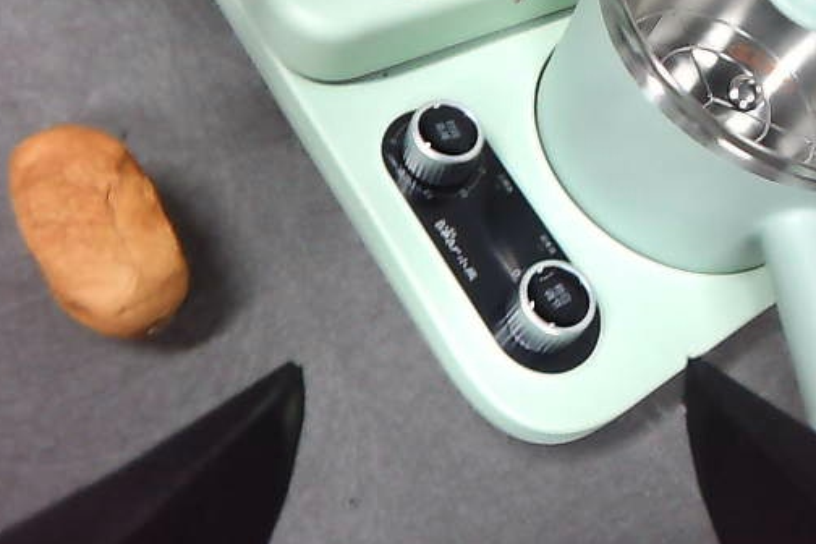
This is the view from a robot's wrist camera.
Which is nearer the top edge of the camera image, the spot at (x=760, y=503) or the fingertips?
The fingertips are closer to the top edge than the spot at (x=760, y=503).
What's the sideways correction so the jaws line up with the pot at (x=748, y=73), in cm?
About 12.4 cm to the right.
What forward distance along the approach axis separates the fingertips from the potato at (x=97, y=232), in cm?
The potato at (x=97, y=232) is 15.6 cm ahead.
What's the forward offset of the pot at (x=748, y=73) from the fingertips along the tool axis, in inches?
The pot at (x=748, y=73) is 10.0 in ahead.
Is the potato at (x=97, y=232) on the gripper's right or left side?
The potato at (x=97, y=232)? left.
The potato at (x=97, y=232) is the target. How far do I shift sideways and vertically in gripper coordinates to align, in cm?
It's 15.2 cm to the left and 3.8 cm down in the gripper's frame.
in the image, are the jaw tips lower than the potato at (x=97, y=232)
Yes.
